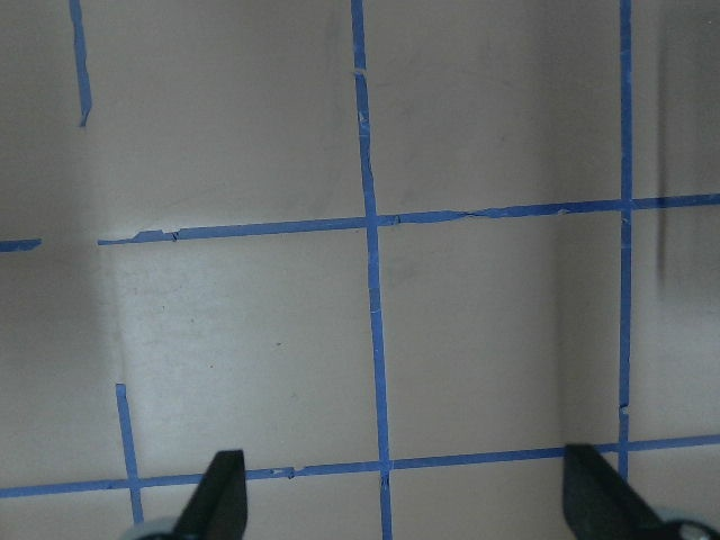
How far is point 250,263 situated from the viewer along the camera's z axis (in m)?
0.483

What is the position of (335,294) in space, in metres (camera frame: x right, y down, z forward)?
(-0.025, 0.023, 0.489)

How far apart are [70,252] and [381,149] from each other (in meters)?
0.299

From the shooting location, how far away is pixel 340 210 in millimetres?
478

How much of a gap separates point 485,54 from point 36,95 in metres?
0.397

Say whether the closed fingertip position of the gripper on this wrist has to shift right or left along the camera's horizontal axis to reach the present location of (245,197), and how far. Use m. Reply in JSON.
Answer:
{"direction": "left", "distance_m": 0.117}

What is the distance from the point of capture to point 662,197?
0.483 meters

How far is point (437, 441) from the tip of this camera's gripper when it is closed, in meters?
0.373

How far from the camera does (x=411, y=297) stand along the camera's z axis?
49.1 cm

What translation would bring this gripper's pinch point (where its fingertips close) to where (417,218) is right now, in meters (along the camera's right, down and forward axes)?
(0.039, -0.105, 0.321)

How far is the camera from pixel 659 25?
46.2 cm

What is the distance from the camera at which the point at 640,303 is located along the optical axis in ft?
1.630

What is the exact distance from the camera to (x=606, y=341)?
501mm

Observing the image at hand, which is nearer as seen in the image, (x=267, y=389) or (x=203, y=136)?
(x=203, y=136)

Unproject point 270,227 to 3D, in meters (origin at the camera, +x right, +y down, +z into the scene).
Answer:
(-0.084, -0.039, 0.479)

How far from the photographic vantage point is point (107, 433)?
0.502 m

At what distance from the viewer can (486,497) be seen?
52.1cm

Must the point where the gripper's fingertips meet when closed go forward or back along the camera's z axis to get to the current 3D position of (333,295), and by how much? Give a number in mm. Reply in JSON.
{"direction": "forward", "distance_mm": 329}

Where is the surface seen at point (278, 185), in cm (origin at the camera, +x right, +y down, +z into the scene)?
(-7.6, -7.7, 47.4)

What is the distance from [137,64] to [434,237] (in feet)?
0.997

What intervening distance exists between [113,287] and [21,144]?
0.486ft

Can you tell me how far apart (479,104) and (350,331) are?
0.782 ft

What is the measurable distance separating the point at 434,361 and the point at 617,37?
335 mm

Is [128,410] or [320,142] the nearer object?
[320,142]
